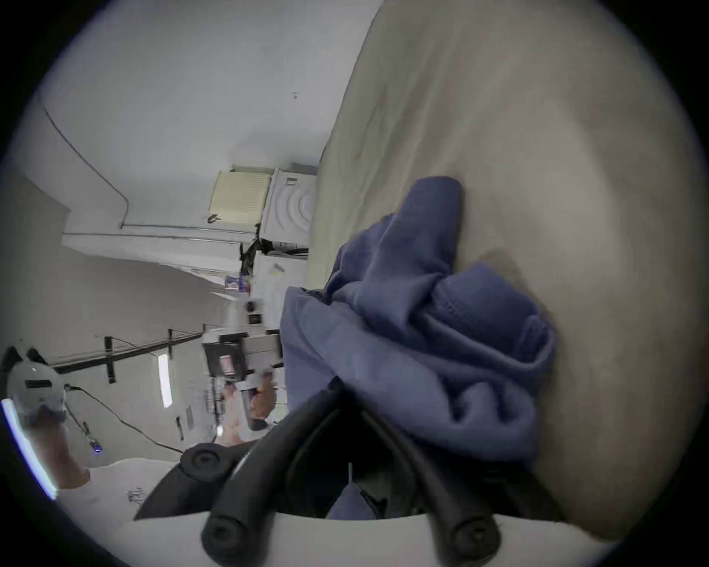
1. Hey, which is nearer the camera, the spot at pixel column 206, row 188 or the spot at pixel column 322, row 138? Answer in a sentence.
The spot at pixel column 322, row 138 is the nearer one.
2. i need the depth for the spot at pixel column 281, row 213
Tell me briefly.
About 1.28 m.
3. Are the camera and the spot at pixel column 206, row 206 less than 0.8 m apart? (Y/N)
N
4. how far the spot at pixel column 289, row 110 from the spot at pixel column 206, row 206
Tell me briefly.
1.50 m or so.
5. depth check: the spot at pixel column 173, row 260 vs the spot at pixel column 290, row 234, which is farther
Answer in a sentence.
The spot at pixel column 173, row 260, it's more distant.
6. Estimate how far from the lens the spot at pixel column 289, row 110 is. Tell me briefly.
Around 0.91 m.
7. The spot at pixel column 290, row 234 and the spot at pixel column 173, row 260: distance? Tell me briefly.
Straight line: 1.70 m.
